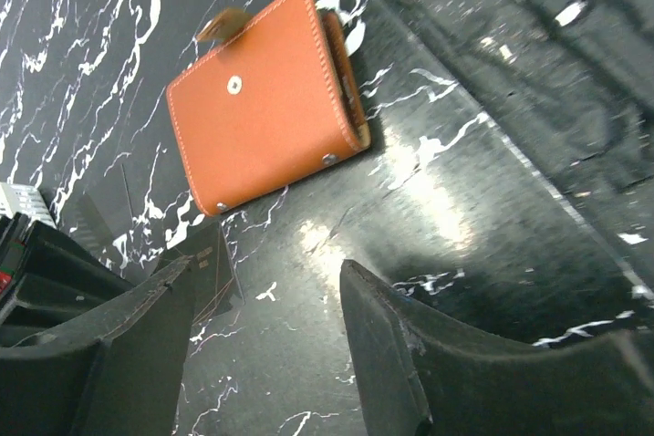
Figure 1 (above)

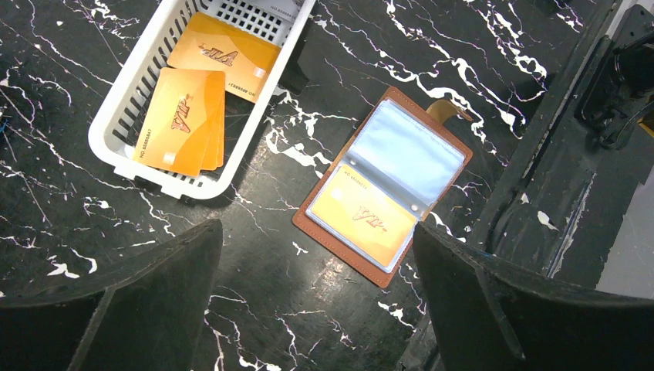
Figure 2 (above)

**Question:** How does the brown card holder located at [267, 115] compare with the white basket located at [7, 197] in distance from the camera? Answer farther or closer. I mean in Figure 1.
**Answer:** Closer

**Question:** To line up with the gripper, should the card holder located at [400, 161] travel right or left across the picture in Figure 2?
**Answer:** Left

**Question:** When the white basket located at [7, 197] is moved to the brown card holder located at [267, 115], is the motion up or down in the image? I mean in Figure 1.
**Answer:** Up

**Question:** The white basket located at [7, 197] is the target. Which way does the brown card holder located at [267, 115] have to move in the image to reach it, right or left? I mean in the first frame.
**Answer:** Left

